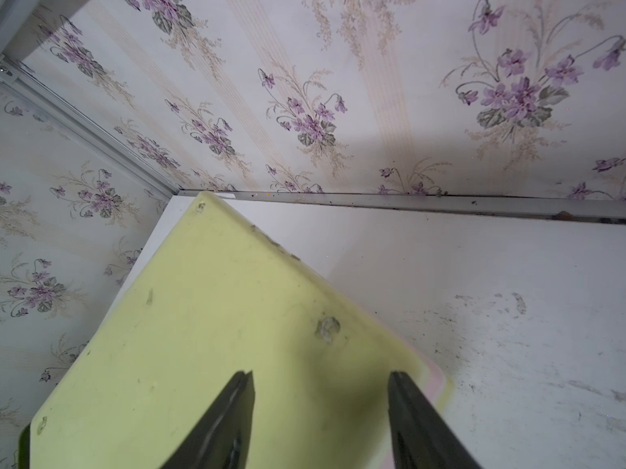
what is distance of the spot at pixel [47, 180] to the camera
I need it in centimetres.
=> 56.1
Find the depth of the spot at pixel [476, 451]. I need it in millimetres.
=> 246
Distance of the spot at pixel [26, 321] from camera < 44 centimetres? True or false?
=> false
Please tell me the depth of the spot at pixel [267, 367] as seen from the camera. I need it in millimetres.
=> 122
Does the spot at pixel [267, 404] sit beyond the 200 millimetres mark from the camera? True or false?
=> false
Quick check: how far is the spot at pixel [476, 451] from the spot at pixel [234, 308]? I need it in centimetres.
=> 25.9
